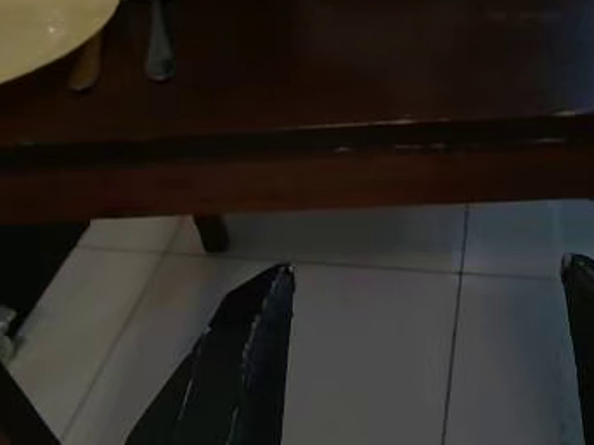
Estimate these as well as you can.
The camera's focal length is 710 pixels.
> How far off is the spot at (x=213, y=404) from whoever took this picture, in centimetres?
It's about 8.0 centimetres away.
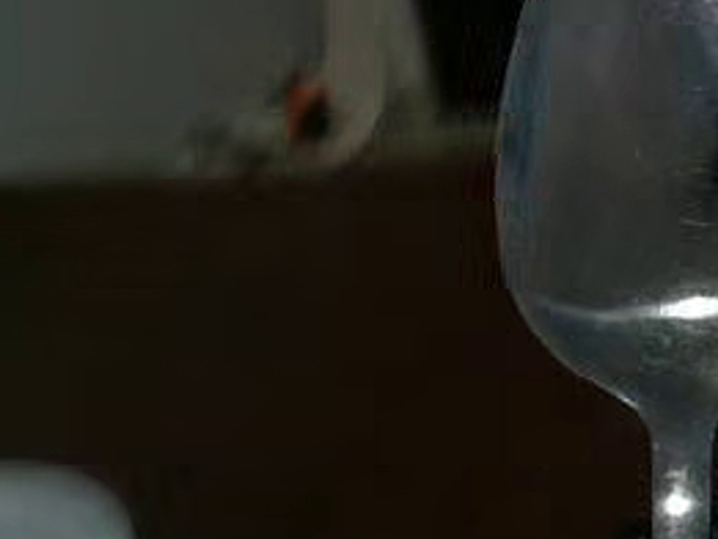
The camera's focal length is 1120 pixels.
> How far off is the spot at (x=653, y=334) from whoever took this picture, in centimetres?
It's about 12.1 centimetres away.
